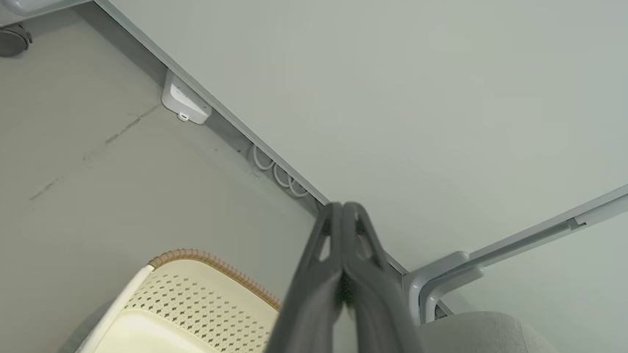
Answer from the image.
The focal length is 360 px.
Point (65, 5) has a depth from the camera of 62cm.
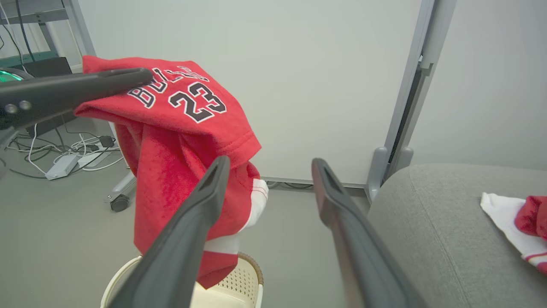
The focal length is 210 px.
Point (474, 78) has a depth from the camera of 53cm.
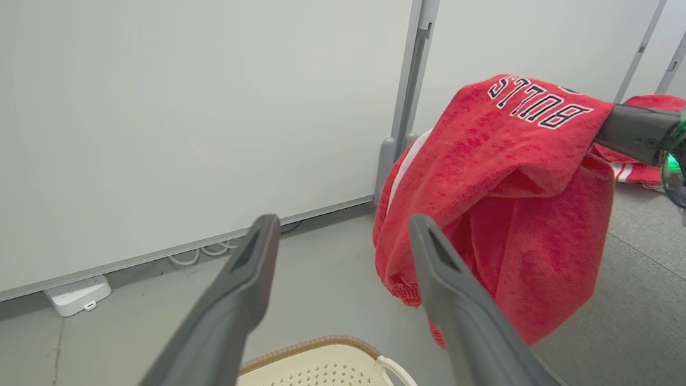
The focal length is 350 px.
Point (349, 185) has a depth from the camera of 87cm.
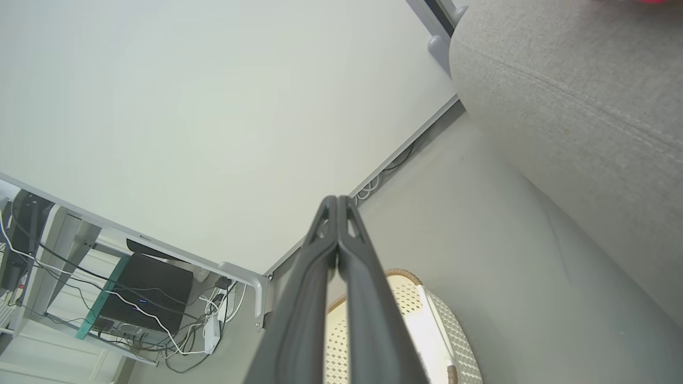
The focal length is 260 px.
Point (161, 48) has a depth from the camera of 53cm.
